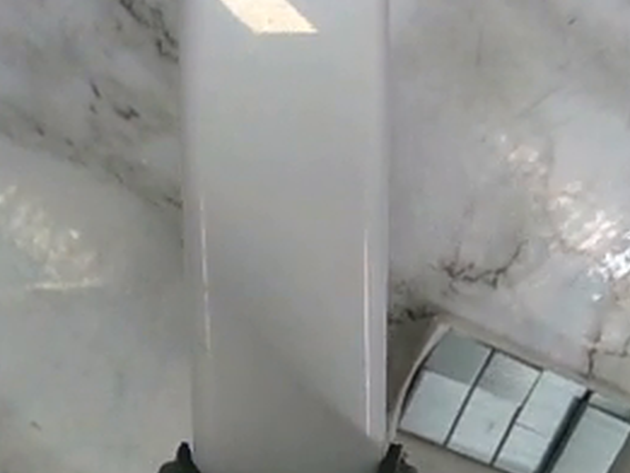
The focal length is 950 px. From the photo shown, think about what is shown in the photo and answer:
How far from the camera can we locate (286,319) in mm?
122

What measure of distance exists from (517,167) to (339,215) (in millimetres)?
105

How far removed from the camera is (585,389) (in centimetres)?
21.9

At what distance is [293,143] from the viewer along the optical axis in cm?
12.0

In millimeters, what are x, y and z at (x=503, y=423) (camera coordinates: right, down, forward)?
(44, 44, 219)

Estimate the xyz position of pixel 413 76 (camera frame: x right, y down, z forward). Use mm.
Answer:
(22, -35, 213)

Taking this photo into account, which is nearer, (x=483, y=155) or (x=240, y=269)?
(x=240, y=269)

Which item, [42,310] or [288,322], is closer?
[288,322]

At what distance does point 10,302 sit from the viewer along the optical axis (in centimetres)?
21.9

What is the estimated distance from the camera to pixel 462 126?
0.215m

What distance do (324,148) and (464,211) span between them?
0.103m

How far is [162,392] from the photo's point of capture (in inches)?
8.80

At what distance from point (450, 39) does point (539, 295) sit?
6.1 centimetres

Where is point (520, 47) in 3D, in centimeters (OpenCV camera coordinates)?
(4.5, -4.1, 21.2)

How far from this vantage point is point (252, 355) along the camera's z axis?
12.2cm

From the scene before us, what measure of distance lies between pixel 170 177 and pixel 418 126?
0.056m

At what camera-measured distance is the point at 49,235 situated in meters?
0.217

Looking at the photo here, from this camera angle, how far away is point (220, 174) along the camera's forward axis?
0.120 meters

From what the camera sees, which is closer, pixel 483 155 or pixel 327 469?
pixel 327 469

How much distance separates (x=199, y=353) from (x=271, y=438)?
0.015 m
